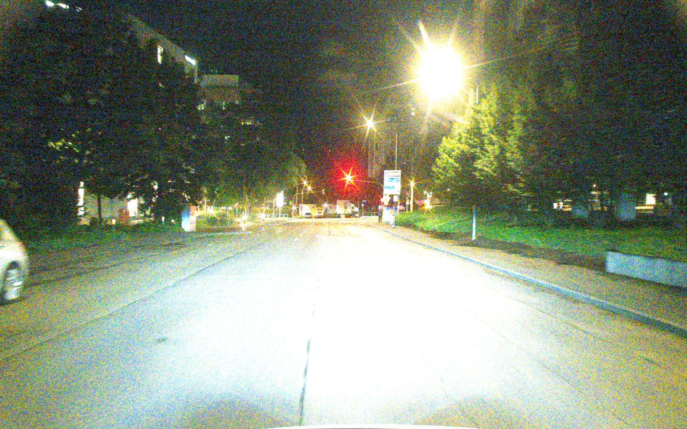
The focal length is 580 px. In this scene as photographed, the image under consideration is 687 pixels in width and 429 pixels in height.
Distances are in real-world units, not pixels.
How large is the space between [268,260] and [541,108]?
968 cm

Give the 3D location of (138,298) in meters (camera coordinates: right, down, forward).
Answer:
(-3.56, 1.41, 9.75)

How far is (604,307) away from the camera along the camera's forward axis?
32.8 ft

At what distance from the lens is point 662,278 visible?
12781mm

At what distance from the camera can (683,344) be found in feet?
23.6

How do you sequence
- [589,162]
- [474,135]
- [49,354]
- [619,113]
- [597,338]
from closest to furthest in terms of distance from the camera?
[49,354], [597,338], [619,113], [589,162], [474,135]

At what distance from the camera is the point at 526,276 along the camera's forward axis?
46.6ft

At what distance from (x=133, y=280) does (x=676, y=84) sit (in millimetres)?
12690

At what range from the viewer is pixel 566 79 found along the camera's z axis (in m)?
17.7

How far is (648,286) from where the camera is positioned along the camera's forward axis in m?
11.8

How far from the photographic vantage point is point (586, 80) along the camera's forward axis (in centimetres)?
1676

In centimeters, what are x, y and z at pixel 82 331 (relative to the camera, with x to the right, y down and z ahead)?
(-325, 141, 705)

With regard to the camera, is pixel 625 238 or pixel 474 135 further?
pixel 474 135

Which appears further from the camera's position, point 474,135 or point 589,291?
point 474,135

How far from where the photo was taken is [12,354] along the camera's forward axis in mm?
5943

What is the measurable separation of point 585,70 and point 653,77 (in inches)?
72.0

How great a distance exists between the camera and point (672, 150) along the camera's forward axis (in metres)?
13.7

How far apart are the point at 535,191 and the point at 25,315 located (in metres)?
17.8

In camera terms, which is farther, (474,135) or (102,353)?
(474,135)

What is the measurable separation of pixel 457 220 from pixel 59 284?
102 feet

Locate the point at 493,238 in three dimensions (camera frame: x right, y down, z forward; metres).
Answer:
(6.96, 1.29, 27.92)

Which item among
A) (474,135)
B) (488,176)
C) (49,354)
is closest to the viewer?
(49,354)

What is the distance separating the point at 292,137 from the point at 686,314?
5625 cm
